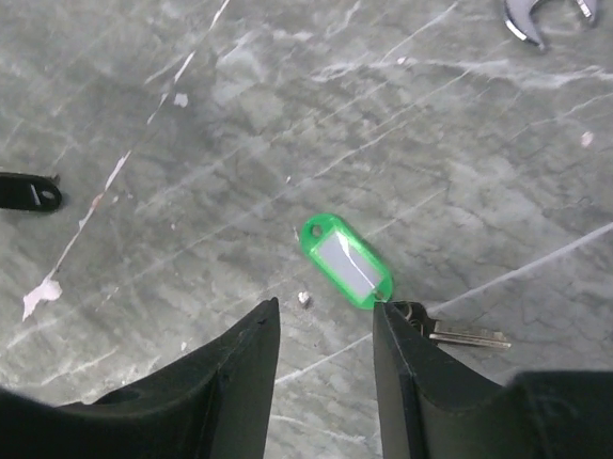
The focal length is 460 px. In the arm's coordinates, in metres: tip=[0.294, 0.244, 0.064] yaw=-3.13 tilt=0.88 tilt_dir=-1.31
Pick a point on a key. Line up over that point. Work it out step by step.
Key: pixel (441, 331)
Going straight down, the gripper lands at: (366, 295)
Error right in the image ≈ 0.031 m
Error up in the image ≈ -0.014 m
Image right, in the arm's axes = (cos(yaw), sin(yaw)) = (cos(-3.13), sin(-3.13)) = (-1.000, -0.012)
Image up, in the arm's axes = (-sin(yaw), cos(yaw)) = (0.012, -1.000)
Move = error right · image right + error up · image up = 0.031 · (-1.000, -0.012) + (-0.014) · (0.012, -1.000) = (-0.031, 0.014) m
Goal = tip + move = (0.294, 0.244) + (-0.031, 0.014) = (0.263, 0.258) m
Distance to move = √((-0.031)² + 0.014²) = 0.034 m
Lined up already (within 0.02 m)? 0.034 ≥ 0.02, so no
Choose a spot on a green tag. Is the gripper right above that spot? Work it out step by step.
Green tag: pixel (334, 248)
Going straight down, the gripper lands at: (366, 295)
Error right in the image ≈ -0.014 m
Error up in the image ≈ 0.020 m
Image right, in the arm's axes = (cos(yaw), sin(yaw)) = (cos(-3.13), sin(-3.13)) = (-1.000, -0.012)
Image up, in the arm's axes = (-sin(yaw), cos(yaw)) = (0.012, -1.000)
Move = error right · image right + error up · image up = -0.014 · (-1.000, -0.012) + 0.020 · (0.012, -1.000) = (0.014, -0.020) m
Goal = tip + move = (0.294, 0.244) + (0.014, -0.020) = (0.308, 0.224) m
Distance to move = √(0.014² + (-0.020)²) = 0.024 m
Lined up (within 0.02 m)? 0.024 ≥ 0.02, so no
